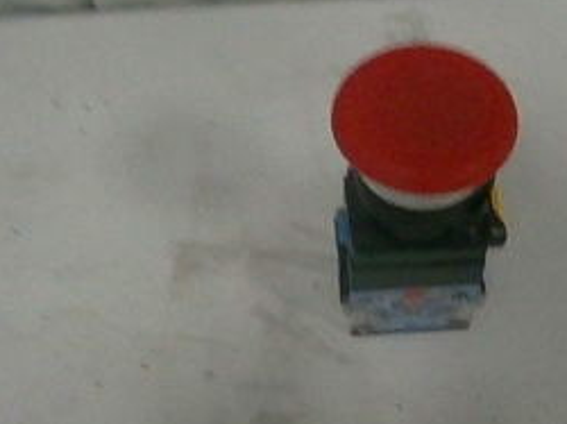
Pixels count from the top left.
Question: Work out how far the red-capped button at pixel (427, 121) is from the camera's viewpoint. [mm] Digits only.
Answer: 182

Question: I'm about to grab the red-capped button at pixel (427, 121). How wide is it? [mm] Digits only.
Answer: 37

